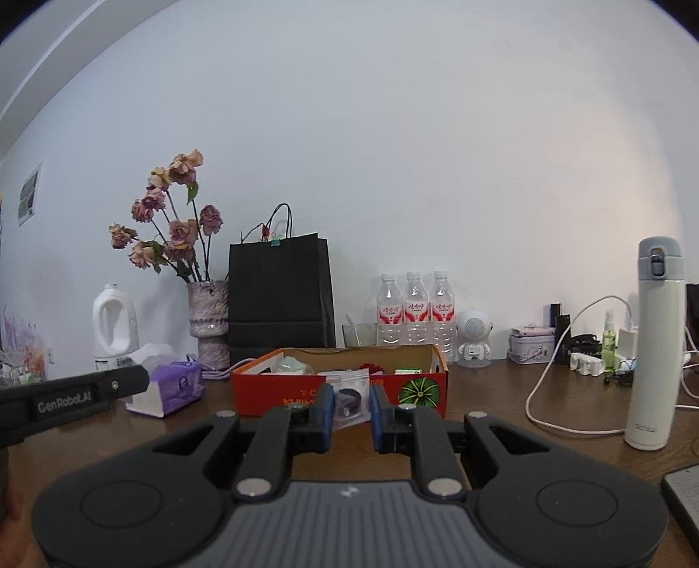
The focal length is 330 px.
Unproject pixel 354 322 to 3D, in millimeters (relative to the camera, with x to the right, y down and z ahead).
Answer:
(7, 19, 839)

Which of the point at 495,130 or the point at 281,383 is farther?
the point at 495,130

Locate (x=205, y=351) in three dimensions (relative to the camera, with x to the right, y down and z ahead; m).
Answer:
(-0.392, 0.099, 0.812)

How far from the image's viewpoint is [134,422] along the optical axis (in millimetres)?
427

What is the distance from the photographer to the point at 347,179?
32.03 inches

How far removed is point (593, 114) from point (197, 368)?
1.258m

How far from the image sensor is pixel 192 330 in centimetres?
80.4

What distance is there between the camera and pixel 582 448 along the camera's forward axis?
28.3 centimetres

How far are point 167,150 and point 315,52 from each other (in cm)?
62.5

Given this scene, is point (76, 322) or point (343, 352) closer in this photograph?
point (343, 352)

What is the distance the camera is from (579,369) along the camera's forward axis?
55.1 centimetres

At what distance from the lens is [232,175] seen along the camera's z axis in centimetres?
88.2

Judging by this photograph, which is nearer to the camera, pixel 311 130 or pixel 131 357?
pixel 131 357

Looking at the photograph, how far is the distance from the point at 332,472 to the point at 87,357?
4.605ft

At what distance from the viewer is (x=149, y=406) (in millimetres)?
455

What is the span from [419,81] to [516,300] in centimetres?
67.7

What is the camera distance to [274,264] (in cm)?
75.9

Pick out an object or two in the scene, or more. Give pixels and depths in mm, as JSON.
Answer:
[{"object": "red box", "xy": [295, 391], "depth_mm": 453}]
